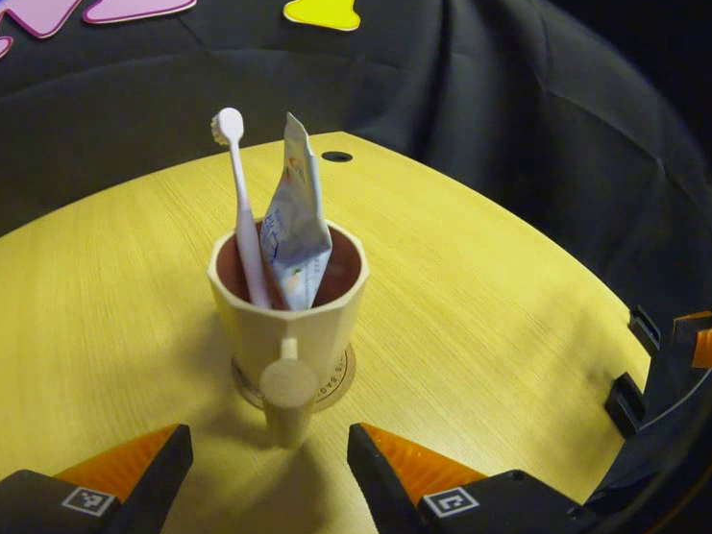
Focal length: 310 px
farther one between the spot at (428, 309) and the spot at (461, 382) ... the spot at (428, 309)
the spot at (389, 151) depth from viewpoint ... 563 mm
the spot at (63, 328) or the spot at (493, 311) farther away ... the spot at (493, 311)
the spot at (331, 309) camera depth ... 125 mm
